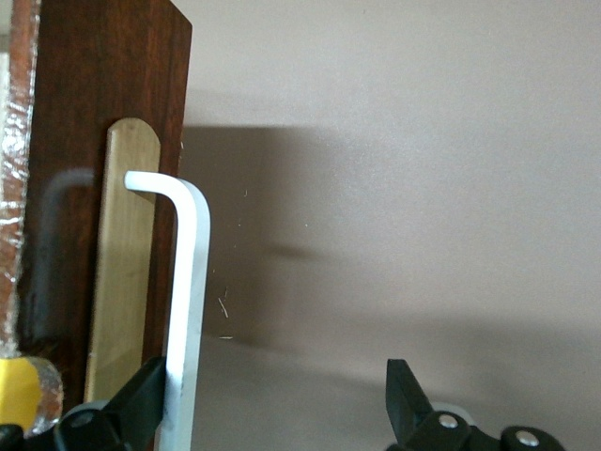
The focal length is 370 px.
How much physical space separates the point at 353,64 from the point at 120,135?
7.11 inches

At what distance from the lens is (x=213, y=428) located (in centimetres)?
29.6

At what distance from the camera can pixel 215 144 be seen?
294mm

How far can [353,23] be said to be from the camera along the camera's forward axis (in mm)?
265

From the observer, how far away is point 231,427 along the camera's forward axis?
0.292 metres

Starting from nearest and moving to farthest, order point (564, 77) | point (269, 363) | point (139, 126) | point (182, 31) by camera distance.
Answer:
point (139, 126) < point (182, 31) < point (564, 77) < point (269, 363)

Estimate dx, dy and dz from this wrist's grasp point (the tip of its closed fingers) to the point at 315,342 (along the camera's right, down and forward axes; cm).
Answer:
(1.9, 2.3, 10.9)

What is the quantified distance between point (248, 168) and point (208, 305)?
11.6 cm

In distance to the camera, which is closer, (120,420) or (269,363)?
(120,420)

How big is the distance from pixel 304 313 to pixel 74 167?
0.187 metres

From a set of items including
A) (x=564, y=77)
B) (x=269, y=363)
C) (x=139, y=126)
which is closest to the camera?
(x=139, y=126)

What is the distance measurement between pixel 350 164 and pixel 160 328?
167mm

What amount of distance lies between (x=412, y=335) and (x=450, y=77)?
0.594 ft

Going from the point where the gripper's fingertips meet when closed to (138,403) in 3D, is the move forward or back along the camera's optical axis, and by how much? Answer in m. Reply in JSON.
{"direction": "back", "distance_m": 0.042}

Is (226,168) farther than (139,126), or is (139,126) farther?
(226,168)

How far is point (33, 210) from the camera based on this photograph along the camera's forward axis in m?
0.121

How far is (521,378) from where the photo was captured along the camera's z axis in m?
0.238

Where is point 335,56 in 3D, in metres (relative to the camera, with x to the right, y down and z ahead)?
(0.024, -0.128, 0.268)

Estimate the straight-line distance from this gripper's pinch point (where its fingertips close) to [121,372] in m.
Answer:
0.069

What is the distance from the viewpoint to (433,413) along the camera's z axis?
0.107 meters

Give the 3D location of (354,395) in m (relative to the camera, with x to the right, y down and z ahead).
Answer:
(0.038, 0.122, 0.266)

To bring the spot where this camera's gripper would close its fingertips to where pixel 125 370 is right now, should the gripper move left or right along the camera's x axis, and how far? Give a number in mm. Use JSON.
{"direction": "left", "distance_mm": 68}

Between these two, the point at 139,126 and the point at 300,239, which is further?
the point at 300,239

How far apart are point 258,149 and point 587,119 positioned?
0.726 feet

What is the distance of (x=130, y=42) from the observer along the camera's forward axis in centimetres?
15.4

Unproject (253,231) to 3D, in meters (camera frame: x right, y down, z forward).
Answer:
(-0.040, 0.002, 0.286)

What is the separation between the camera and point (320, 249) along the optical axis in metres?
0.272
